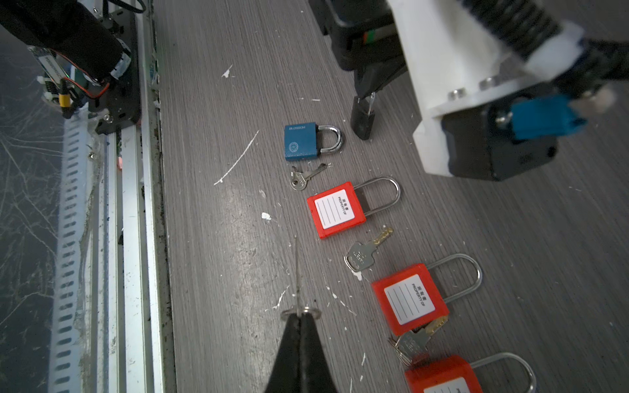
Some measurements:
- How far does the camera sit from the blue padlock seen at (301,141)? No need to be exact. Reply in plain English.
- The camera is 9 inches from the blue padlock seen at (301,141).
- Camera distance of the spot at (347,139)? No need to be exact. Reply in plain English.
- It's roughly 9 inches from the lens.
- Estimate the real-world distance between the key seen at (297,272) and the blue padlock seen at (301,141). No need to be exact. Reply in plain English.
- About 5 inches apart.
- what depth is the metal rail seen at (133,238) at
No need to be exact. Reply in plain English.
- Its depth is about 10 inches.
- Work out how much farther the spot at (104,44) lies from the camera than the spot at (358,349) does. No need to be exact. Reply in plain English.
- By about 4 inches.
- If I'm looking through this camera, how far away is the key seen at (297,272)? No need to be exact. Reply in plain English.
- Maybe 8 inches.
